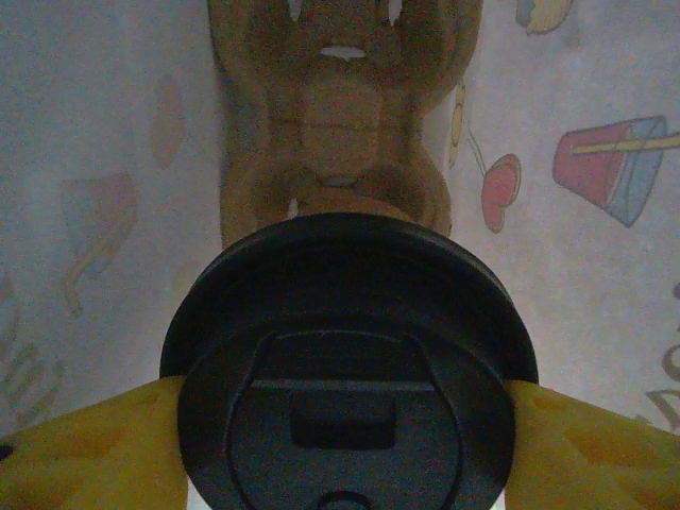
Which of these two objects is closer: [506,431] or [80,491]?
[80,491]

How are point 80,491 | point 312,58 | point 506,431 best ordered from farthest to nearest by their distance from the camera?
point 312,58 > point 506,431 > point 80,491

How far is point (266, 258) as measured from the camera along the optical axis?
0.082 metres

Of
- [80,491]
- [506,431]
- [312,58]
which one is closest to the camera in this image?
[80,491]

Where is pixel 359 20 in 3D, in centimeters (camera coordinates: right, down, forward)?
(0.8, -9.5, 16.7)

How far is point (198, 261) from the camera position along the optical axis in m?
0.161

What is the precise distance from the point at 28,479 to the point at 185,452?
31 mm

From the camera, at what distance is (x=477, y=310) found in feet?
0.283

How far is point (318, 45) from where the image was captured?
16.8 cm

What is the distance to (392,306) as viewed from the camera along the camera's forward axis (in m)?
0.072

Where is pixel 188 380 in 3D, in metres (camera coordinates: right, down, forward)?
(-0.028, 0.023, 0.076)

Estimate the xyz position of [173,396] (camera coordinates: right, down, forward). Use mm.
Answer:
(-33, 29, 83)

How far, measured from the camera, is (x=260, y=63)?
0.165m

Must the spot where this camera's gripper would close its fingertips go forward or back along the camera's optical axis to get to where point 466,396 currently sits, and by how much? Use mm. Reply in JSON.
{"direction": "back", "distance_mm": 19}

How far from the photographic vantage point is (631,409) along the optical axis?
94 mm

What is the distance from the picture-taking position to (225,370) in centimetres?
7.3

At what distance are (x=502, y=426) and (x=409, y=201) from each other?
5.42 inches

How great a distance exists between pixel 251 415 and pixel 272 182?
133 mm

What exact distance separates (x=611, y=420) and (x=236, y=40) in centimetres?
16.3

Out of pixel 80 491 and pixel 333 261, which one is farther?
pixel 333 261

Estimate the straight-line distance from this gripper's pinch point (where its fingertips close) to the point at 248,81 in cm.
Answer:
13.3

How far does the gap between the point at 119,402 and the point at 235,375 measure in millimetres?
26

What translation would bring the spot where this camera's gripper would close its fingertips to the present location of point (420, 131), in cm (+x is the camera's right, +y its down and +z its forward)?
(3.4, -8.9, 9.1)

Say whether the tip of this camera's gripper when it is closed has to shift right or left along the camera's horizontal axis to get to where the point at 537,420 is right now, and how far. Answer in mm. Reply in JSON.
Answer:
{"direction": "right", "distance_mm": 34}

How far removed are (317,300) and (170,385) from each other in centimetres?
4.0

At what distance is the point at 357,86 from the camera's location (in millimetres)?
168

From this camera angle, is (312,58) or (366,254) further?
(312,58)
